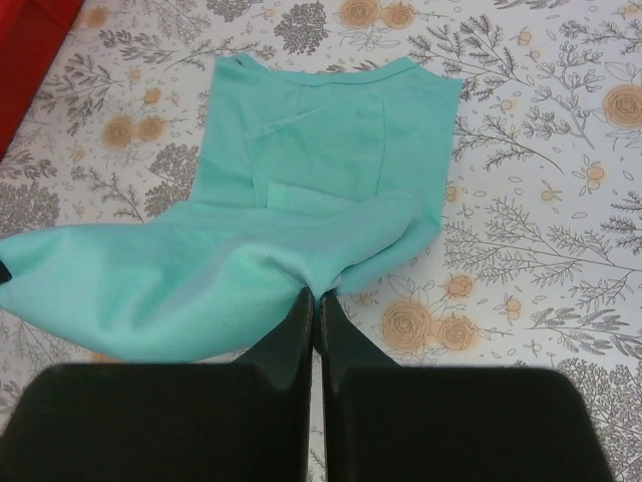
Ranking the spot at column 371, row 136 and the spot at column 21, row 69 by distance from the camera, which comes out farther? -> The spot at column 21, row 69.
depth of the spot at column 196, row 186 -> Around 384 millimetres.
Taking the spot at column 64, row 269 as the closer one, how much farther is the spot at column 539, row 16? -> Around 159 millimetres.
